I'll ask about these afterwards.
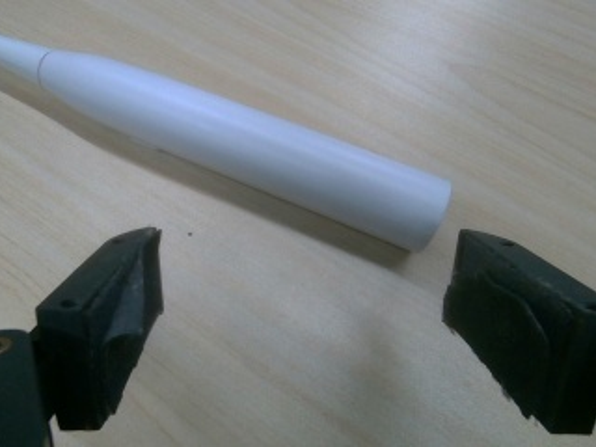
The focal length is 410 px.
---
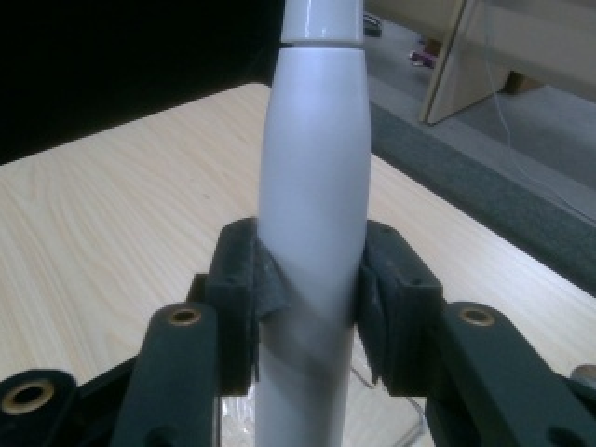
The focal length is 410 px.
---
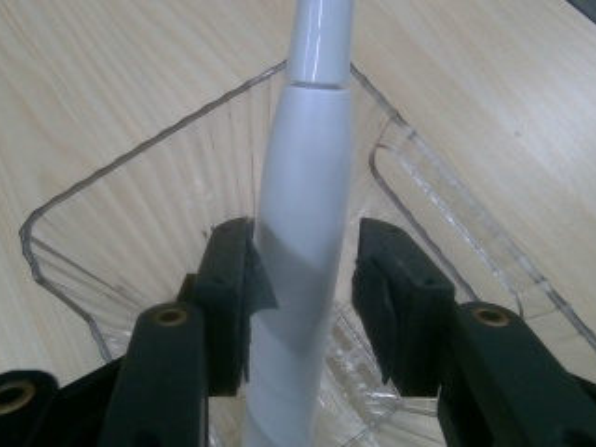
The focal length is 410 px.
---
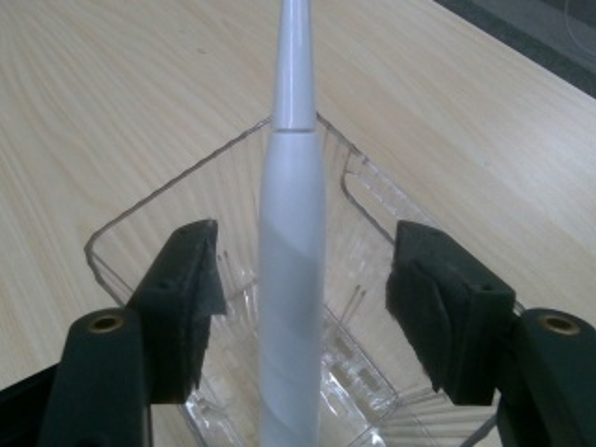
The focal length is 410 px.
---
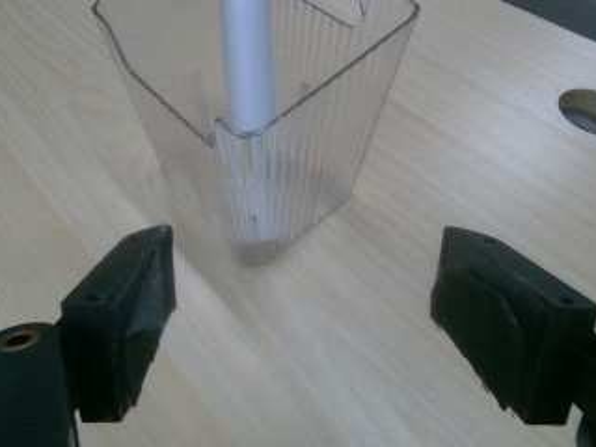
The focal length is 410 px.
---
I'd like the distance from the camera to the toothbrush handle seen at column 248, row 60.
Approx. 188mm
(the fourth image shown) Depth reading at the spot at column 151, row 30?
Approx. 338mm
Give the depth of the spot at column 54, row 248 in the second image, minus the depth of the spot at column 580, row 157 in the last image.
76mm
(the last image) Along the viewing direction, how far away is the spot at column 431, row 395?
Approx. 197mm
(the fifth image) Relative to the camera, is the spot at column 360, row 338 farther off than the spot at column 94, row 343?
Yes
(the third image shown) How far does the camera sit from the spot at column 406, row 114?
Approx. 247mm
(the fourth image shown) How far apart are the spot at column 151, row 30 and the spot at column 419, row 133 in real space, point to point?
Approx. 239mm
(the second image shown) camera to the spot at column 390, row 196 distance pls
Approx. 454mm
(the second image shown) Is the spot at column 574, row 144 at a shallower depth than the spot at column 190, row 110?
No
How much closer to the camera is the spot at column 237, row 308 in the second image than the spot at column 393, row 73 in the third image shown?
184mm
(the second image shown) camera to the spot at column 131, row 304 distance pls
Approx. 329mm
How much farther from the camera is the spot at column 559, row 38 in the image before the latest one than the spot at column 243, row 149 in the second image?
985mm
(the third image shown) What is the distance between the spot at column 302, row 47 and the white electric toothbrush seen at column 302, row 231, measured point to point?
Approx. 37mm
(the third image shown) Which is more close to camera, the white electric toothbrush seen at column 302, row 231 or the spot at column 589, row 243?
The white electric toothbrush seen at column 302, row 231
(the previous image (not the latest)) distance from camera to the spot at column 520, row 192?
Approx. 276mm
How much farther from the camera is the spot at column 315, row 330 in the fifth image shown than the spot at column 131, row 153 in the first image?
57mm
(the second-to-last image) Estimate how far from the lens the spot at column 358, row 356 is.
Approx. 216mm
